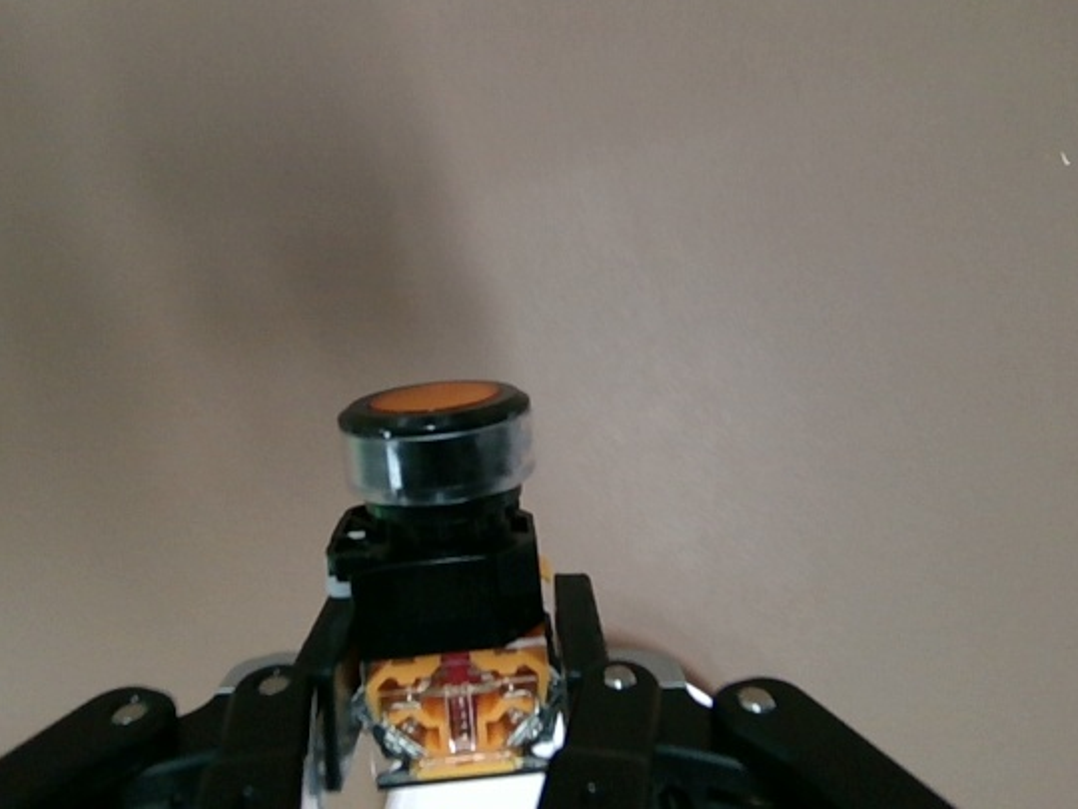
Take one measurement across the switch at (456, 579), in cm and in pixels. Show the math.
True span ≈ 3.3 cm
Edges: (344, 593), (540, 570)
Apparent span = √((540 − 344)² + (593 − 570)²) = 197 px
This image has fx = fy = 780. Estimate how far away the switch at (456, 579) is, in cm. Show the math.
Distance from the camera = focal length × true span ÷ apparent span = 780 × 3.3 ÷ 197 = 13.1 cm
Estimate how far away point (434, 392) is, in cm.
14.6
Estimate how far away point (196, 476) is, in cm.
36.1
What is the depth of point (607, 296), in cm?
36.0
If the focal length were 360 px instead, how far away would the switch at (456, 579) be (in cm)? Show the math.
Distance from the camera = focal length × true span ÷ apparent span = 360 × 3.3 ÷ 197 = 6.0 cm
